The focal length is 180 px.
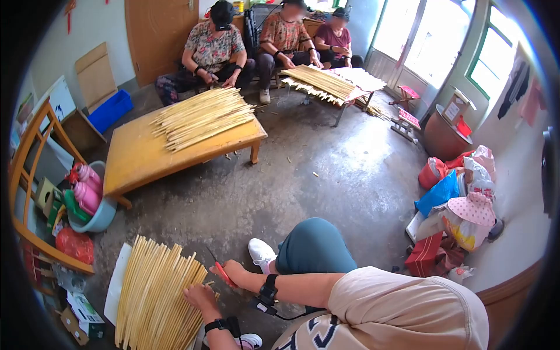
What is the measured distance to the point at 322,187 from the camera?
104.7 cm

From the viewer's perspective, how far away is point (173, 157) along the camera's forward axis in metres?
0.725

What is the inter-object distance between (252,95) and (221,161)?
91.5 centimetres

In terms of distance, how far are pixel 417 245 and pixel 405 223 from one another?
0.259 meters

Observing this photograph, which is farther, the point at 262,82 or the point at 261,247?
the point at 262,82

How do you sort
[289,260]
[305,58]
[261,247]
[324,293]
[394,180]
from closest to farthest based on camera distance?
[324,293]
[289,260]
[261,247]
[394,180]
[305,58]

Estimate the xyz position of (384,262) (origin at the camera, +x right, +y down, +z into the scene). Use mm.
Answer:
(574, 500, 789)

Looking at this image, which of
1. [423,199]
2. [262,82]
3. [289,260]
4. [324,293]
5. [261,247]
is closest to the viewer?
[324,293]

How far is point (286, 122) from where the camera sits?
1363 mm

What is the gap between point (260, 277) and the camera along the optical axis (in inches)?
14.70

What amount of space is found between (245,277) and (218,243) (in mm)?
467

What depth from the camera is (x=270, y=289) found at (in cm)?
33.5

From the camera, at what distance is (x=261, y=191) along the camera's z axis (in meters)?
0.970

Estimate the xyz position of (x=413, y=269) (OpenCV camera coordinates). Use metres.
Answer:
(0.628, 0.460, 0.587)

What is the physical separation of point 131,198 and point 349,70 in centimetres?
215.7

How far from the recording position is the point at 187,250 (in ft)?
2.393

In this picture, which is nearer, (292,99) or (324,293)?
(324,293)

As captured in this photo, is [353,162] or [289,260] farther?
[353,162]

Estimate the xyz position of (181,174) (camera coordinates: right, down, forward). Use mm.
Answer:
(-596, 7, 953)

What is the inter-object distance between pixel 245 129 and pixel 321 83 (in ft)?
2.226

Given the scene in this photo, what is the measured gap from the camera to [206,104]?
974 millimetres

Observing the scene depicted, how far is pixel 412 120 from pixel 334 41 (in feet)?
3.846

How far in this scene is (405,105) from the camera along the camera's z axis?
1871mm
